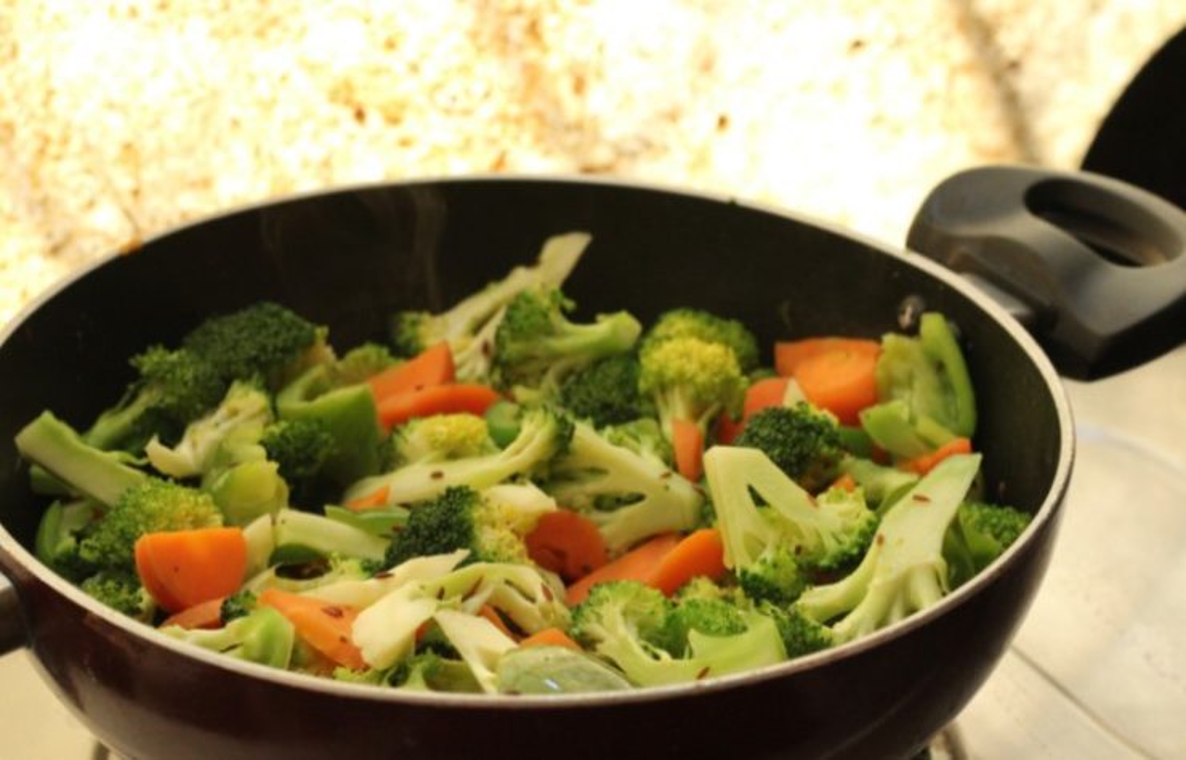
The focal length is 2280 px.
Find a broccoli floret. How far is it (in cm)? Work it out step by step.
Pixel: (475, 468)
Endpoints: (346, 501), (571, 433)
Apparent span = sqrt((571 - 346)^2 + (501 - 433)^2) = 235 px
True span: about 5.5 cm
Depth = focal length * true span / apparent span = 2280 * 5.5 / 235 = 53.4 cm
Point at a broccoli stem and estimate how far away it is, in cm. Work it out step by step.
Pixel: (76, 459)
Endpoints: (21, 430), (129, 488)
Apparent span = sqrt((129 - 21)^2 + (488 - 430)^2) = 123 px
True span: about 2.8 cm
Depth = focal length * true span / apparent span = 2280 * 2.8 / 123 = 51.9 cm
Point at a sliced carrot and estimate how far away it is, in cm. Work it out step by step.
Pixel: (436, 401)
Endpoints: (379, 409), (497, 393)
Apparent span = sqrt((497 - 379)^2 + (409 - 393)^2) = 119 px
True span: about 3.0 cm
Depth = focal length * true span / apparent span = 2280 * 3.0 / 119 = 57.5 cm
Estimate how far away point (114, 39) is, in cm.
74.2
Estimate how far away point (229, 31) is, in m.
0.756
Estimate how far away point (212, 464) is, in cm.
54.1
